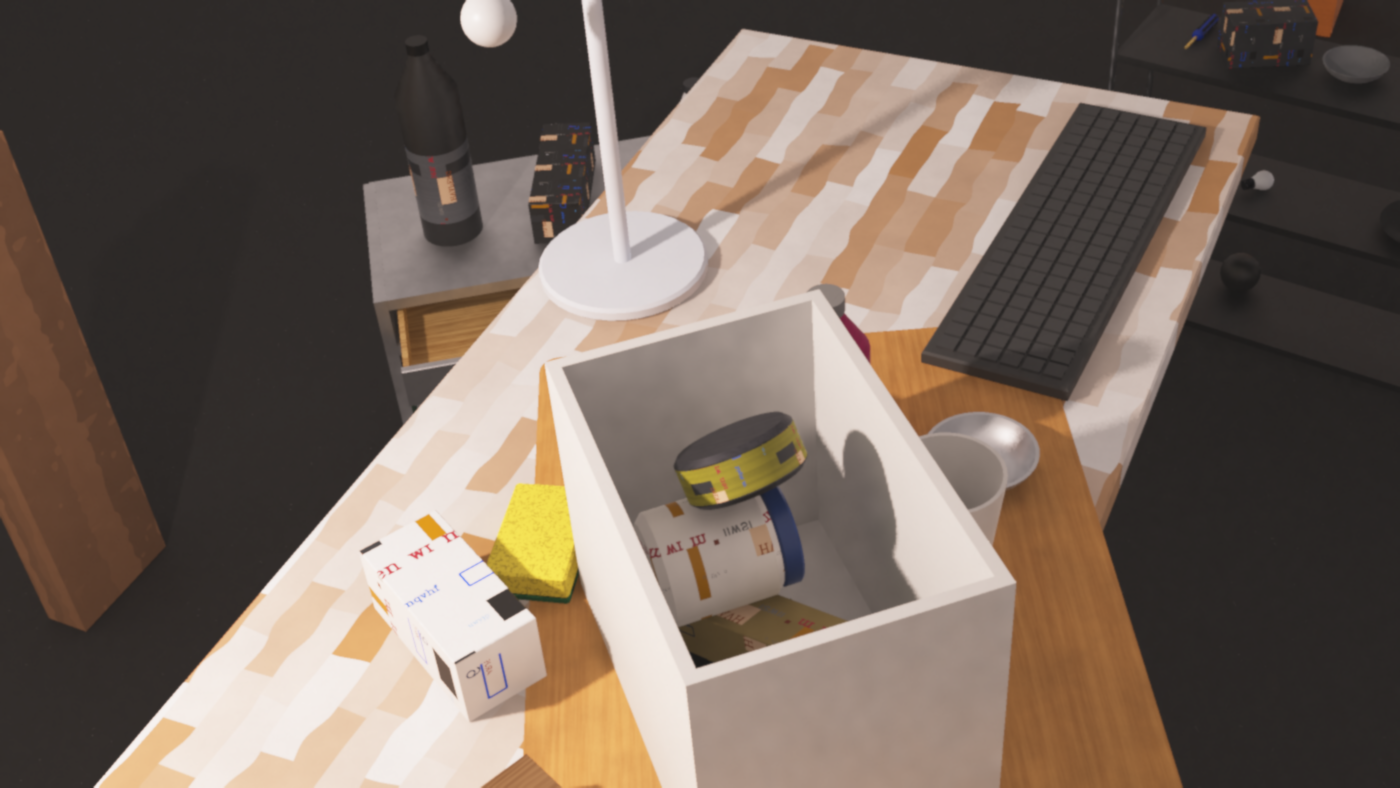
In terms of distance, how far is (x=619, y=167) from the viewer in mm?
1508

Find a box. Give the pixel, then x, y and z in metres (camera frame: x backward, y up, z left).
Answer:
(454,614), at (-1.188, -0.155, 0.172)

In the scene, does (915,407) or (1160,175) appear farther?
(1160,175)

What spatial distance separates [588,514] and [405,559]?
174 millimetres

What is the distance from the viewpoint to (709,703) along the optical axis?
3.094 feet

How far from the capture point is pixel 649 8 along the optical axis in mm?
3845

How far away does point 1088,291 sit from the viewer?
4.885 ft

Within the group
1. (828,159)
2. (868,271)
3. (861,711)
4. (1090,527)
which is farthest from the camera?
(828,159)

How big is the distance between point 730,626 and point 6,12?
11.550ft

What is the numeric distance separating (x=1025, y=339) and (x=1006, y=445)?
12.7cm

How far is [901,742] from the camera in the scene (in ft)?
3.371

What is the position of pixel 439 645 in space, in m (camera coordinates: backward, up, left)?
(-1.168, -0.174, 0.180)

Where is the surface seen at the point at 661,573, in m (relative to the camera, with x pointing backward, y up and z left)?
(-1.110, -0.118, 0.025)

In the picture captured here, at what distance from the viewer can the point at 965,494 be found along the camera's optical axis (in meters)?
1.242

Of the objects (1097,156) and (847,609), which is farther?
(1097,156)

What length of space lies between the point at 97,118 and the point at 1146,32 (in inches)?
87.38

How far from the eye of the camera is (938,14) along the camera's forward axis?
3.736 m

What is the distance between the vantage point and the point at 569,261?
1580mm

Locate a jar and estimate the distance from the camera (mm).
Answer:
(721,554), 1114 mm
